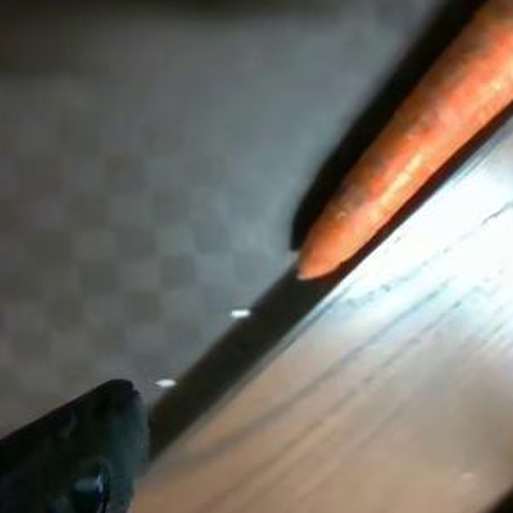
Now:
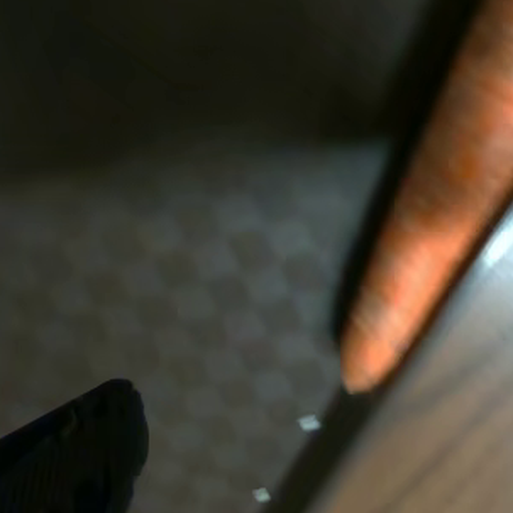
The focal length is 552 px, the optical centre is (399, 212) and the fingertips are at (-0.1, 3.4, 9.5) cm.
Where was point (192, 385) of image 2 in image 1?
[134, 256]
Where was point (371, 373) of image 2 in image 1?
[333, 261]
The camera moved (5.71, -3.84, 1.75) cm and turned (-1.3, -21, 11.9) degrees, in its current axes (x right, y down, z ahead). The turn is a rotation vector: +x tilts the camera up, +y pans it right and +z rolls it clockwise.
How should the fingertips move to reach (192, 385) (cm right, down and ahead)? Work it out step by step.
Match in image 1: (134, 256)
Lens distortion: small
With the camera's turn undone = (134, 256) rotated by (1.3, 21, -11.9) degrees = (365, 269)
Parallax in x = 365 - 192 = 173 px
Pixels from centre = 365 - 399 = -34 px
Depth = (focal length * move right - pixels from centre * move ahead) / parallax = (552 * 5.71 - (-34) * 1.75) / 173 = (3151.92 - (-59.5)) / 173 = 3211.42 / 173 = 18.6 cm
Right of the camera = (x - centre x) * depth / focal length = (192 - 399) * 18.6 / 552 = -7.0 cm
Down from the camera = (y - centre y) * depth / focal length = (385 - 212) * 18.6 / 552 = 5.8 cm
Offset = (right, down, depth) - fingertips = (-7.0, 5.8, 18.6) - (-0.1, 3.4, 9.5) = (-6.9, 2.4, 9.1) cm
Between the fingers? no
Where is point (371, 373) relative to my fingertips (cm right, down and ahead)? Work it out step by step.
Match in image 1: (333, 261)
Lens distortion: small
With the camera's turn undone = (333, 261) rotated by (1.3, 21, -11.9) degrees = (548, 241)
Parallax in x = 548 - 371 = 177 px
Pixels from centre = 548 - 399 = 149 px
Depth = (focal length * move right - pixels from centre * move ahead) / parallax = (552 * 5.71 - 149 * 1.75) / 177 = (3151.92 - 260.75) / 177 = 2891.17 / 177 = 16.3 cm
Right of the camera = (x - centre x) * depth / focal length = (371 - 399) * 16.3 / 552 = -0.8 cm
Down from the camera = (y - centre y) * depth / focal length = (373 - 212) * 16.3 / 552 = 4.8 cm
Offset = (right, down, depth) - fingertips = (-0.8, 4.8, 16.3) - (-0.1, 3.4, 9.5) = (-0.7, 1.4, 6.8) cm
Between the fingers? no
